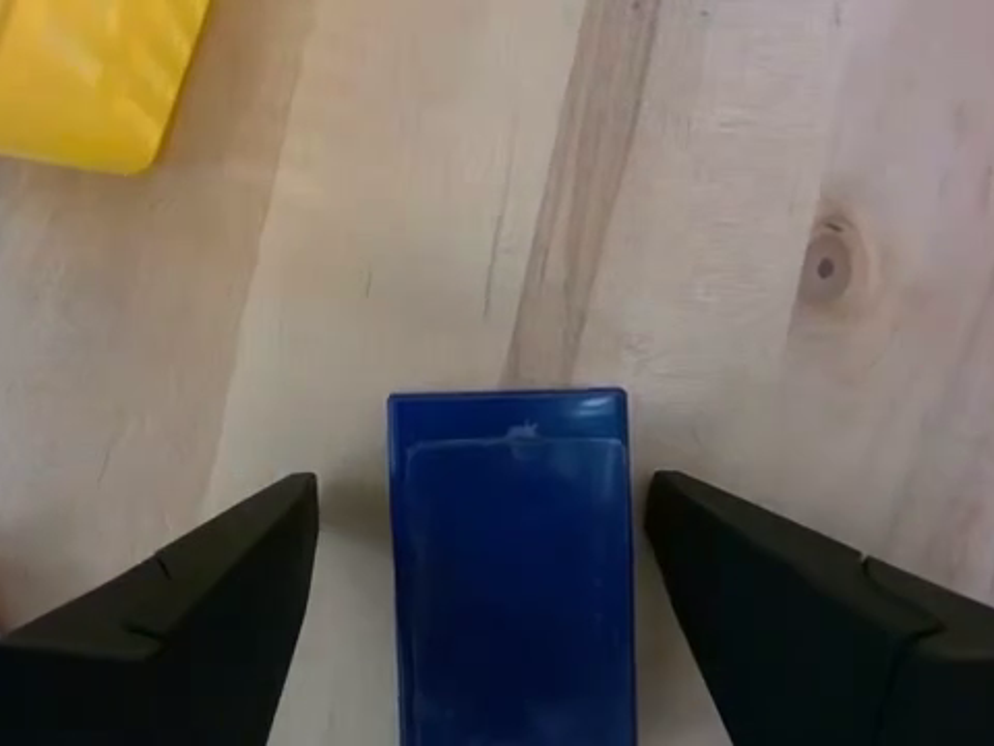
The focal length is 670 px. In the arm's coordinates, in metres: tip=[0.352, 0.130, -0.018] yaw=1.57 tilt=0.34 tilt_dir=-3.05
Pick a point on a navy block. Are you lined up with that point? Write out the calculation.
Navy block: pixel (514, 560)
Where the gripper would land: (490, 496)
Gap right in the image ≈ 0.001 m
Gap up in the image ≈ -0.004 m
Image right, in the arm's axes = (cos(yaw), sin(yaw)) = (cos(1.57), sin(1.57)) = (0.001, 1.000)
Image up, in the arm's axes = (-sin(yaw), cos(yaw)) = (-1.000, 0.001)
Move = gap right · image right + gap up · image up = 0.001 · (0.001, 1.000) + (-0.004) · (-1.000, 0.001) = (0.004, 0.001) m
Target = tip + move = (0.352, 0.130) + (0.004, 0.001) = (0.356, 0.131) m
Length of the move = √(0.004² + 0.001²) = 0.004 m
Lined up (within 0.02 m)? 0.004 < 0.02, so yes
